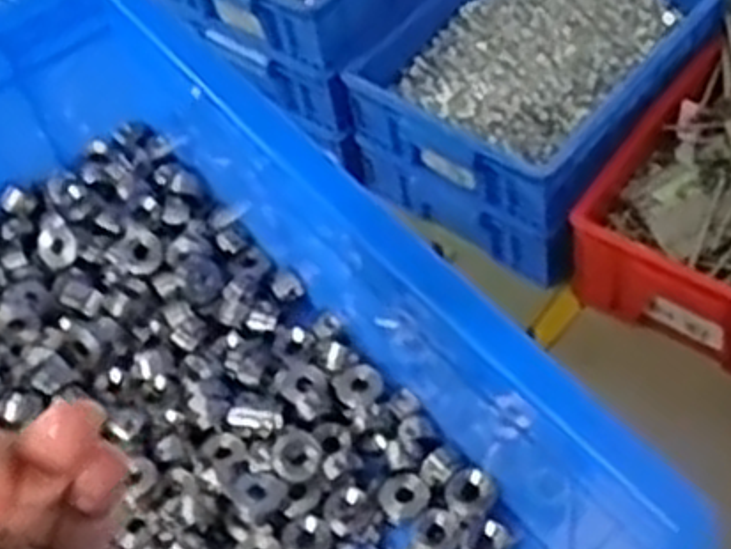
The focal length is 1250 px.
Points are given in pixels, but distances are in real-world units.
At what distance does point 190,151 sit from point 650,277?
2.838 feet

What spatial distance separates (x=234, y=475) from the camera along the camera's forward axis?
51.1 cm

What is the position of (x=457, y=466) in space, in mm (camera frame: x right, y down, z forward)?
(37, 78, 503)

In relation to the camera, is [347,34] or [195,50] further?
[347,34]

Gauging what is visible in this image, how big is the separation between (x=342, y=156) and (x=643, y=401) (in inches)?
19.84

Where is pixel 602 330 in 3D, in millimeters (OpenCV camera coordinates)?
(294, 69, 1523)

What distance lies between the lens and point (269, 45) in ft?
5.162

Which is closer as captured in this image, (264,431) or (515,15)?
(264,431)

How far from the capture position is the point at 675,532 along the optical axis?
0.381 meters

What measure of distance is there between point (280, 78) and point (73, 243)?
103.5cm

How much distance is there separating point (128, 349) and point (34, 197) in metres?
0.111

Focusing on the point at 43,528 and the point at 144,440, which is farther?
the point at 144,440

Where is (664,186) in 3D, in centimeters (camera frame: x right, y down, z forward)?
(34.8, -10.2, 142.4)

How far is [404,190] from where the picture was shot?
1.616 m

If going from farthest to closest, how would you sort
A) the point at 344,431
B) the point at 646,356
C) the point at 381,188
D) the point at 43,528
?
the point at 381,188
the point at 646,356
the point at 344,431
the point at 43,528

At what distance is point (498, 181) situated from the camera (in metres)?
1.463

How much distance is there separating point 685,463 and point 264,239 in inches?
40.16

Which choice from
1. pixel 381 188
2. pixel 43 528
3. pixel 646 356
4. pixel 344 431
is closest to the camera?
pixel 43 528

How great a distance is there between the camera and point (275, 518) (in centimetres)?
50.3

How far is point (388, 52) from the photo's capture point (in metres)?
1.563

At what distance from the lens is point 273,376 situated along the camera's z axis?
548 millimetres

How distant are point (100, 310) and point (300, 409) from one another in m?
0.110

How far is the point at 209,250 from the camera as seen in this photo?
587 mm
